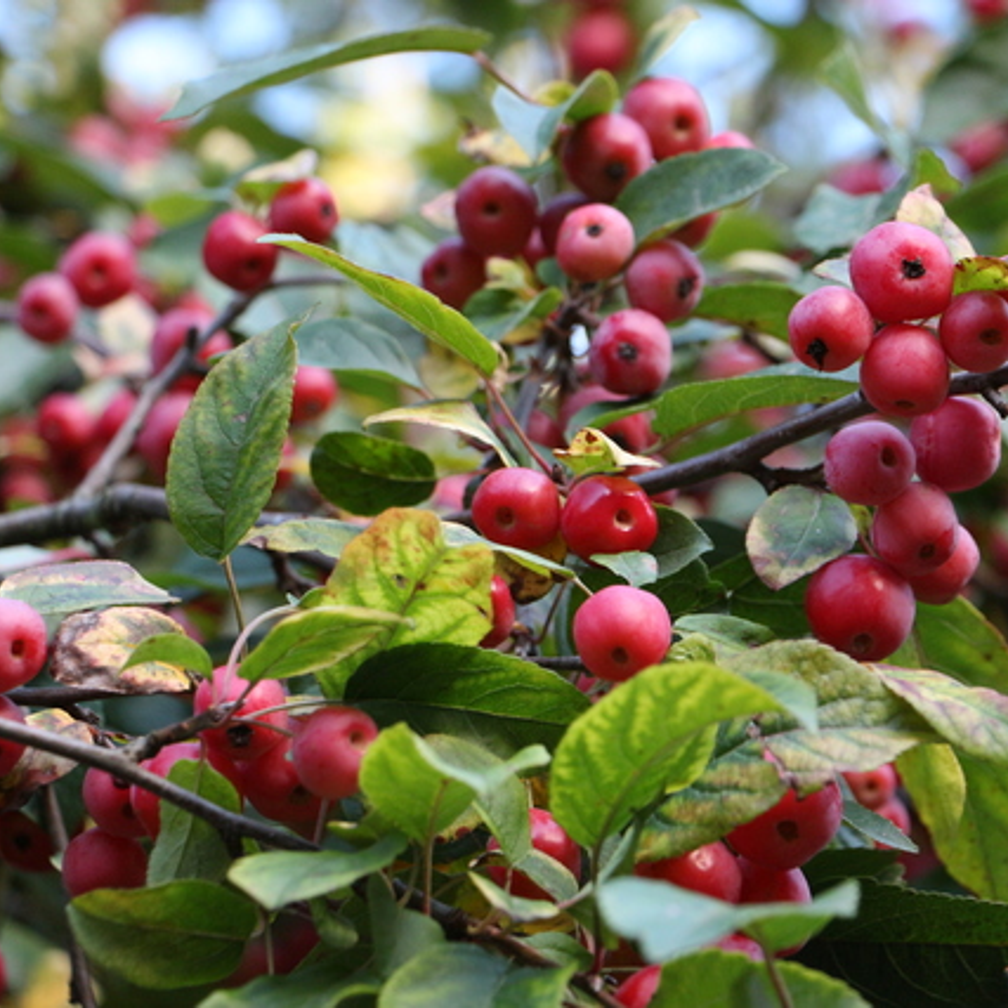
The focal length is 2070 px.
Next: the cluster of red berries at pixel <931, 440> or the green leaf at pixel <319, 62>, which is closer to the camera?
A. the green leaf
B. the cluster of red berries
B
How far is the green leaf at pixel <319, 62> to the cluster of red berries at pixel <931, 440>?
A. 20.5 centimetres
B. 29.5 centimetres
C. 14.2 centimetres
C
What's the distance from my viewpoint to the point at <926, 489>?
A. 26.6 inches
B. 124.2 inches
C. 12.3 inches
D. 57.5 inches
C
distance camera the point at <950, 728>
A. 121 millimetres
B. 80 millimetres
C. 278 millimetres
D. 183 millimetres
C
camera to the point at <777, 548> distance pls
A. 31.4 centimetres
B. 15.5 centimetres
A
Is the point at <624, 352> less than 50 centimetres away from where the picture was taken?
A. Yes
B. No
A
